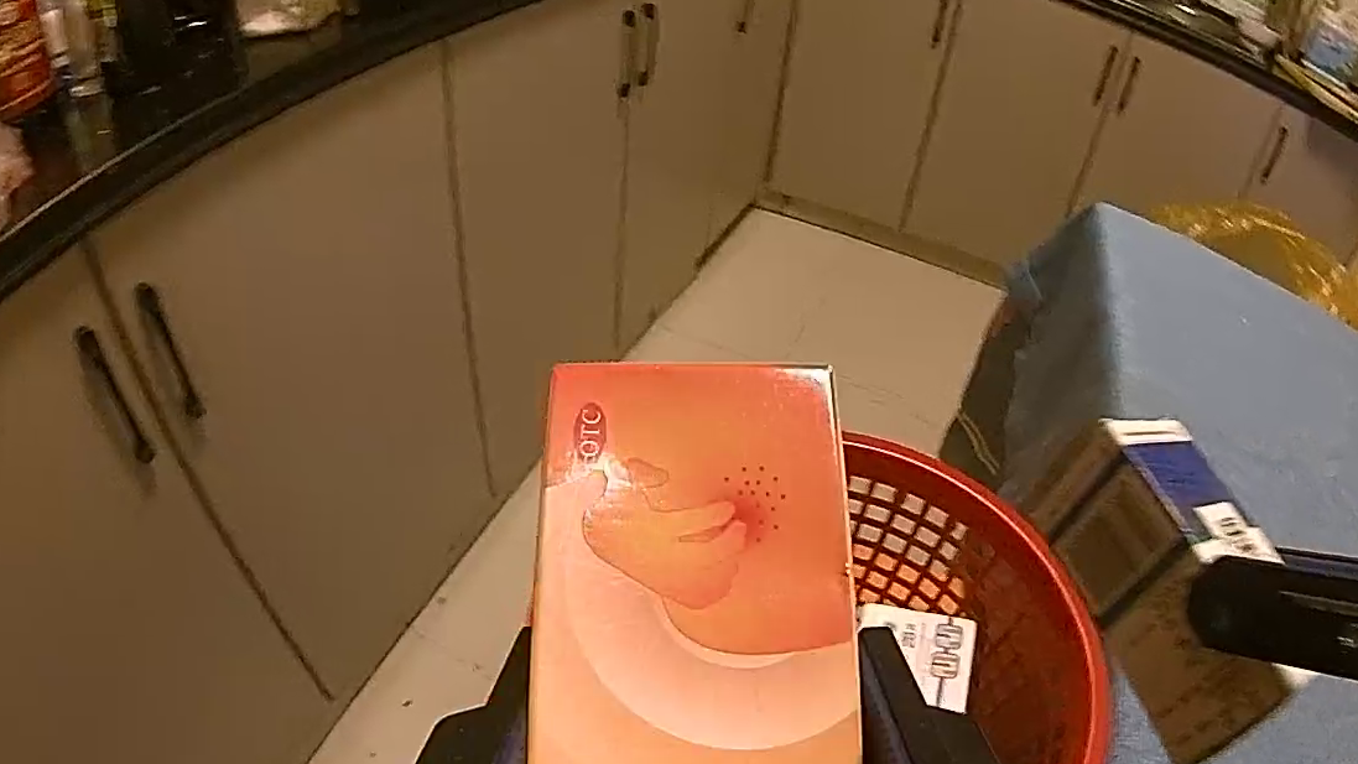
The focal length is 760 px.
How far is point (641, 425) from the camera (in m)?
0.12
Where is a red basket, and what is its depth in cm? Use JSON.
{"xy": [935, 540], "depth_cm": 32.0}
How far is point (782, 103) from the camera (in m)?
1.68
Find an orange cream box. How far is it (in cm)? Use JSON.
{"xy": [695, 747], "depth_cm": 9.5}
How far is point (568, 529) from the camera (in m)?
0.11
